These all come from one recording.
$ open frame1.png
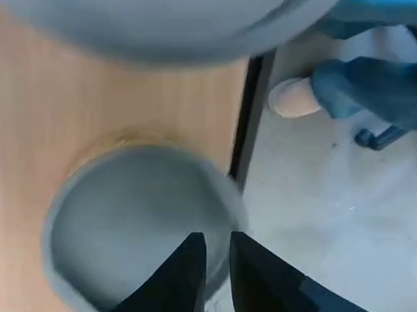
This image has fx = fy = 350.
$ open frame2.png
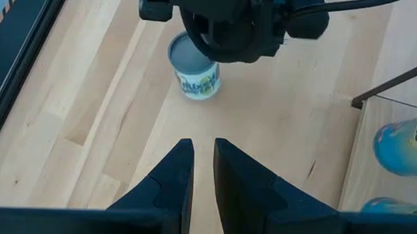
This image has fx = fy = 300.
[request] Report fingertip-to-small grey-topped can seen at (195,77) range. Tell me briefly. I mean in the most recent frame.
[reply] Looks like 0.267 meters.
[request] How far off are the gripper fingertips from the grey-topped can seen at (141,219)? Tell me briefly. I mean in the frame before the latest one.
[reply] About 0.038 meters from the grey-topped can seen at (141,219).
